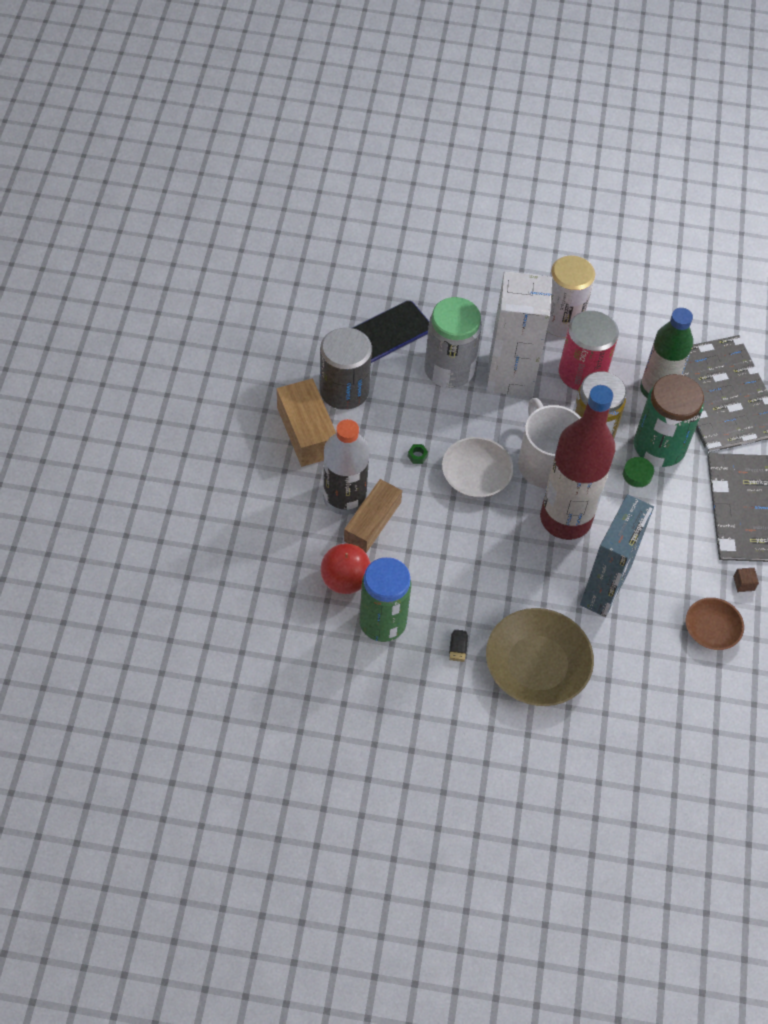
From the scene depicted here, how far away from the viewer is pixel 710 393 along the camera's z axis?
2284 mm

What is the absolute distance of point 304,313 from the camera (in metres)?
2.343

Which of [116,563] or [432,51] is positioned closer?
[116,563]

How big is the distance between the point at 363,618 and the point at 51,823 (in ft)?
1.568

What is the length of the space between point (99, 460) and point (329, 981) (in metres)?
0.812

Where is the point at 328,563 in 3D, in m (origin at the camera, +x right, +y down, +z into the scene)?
(-0.075, 0.070, 2.053)

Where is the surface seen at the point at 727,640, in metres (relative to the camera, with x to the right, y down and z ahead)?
(0.470, 0.176, 2.077)

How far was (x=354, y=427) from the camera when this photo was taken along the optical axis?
6.655 ft

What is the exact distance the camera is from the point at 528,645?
2060 mm

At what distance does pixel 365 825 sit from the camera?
6.309 feet

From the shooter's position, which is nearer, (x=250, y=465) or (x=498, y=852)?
(x=498, y=852)

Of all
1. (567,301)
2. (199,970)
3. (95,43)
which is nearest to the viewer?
(199,970)

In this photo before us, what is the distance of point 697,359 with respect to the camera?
2316mm

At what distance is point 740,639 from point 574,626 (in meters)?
0.227

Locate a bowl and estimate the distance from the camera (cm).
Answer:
(477,467), 220.6 cm

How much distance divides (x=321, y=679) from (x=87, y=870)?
0.388 metres

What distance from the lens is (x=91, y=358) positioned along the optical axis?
7.482 feet

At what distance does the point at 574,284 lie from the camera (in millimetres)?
2239
